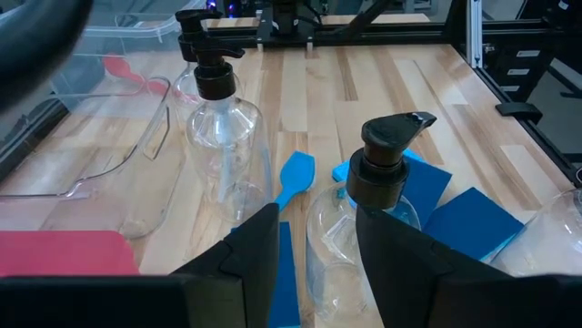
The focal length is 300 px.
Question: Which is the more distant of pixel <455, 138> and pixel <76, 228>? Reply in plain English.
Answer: Comparing pixel <455, 138> with pixel <76, 228>, the object at greater depth is pixel <455, 138>.

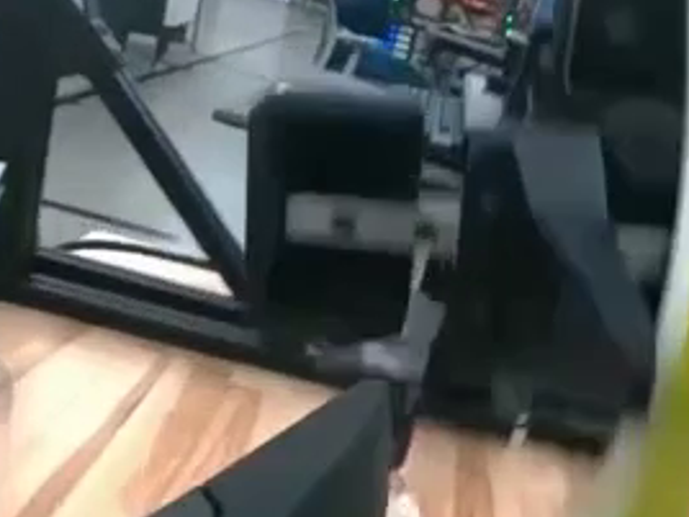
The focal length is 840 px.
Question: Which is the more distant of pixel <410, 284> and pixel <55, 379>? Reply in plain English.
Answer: Comparing pixel <410, 284> with pixel <55, 379>, the object at greater depth is pixel <55, 379>.

